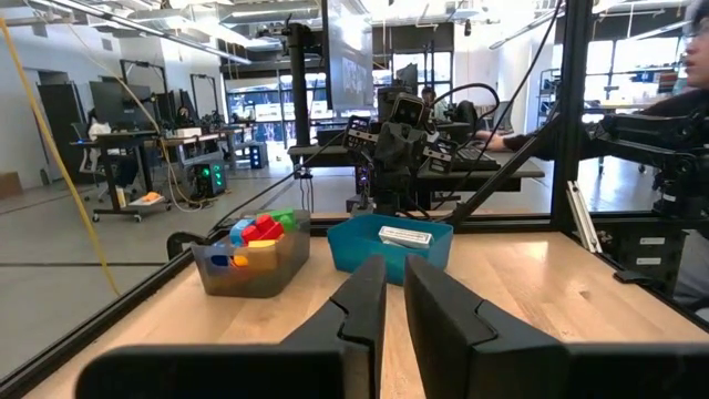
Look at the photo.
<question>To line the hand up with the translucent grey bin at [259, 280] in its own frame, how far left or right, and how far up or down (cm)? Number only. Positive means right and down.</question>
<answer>(-15.1, 22.5)</answer>
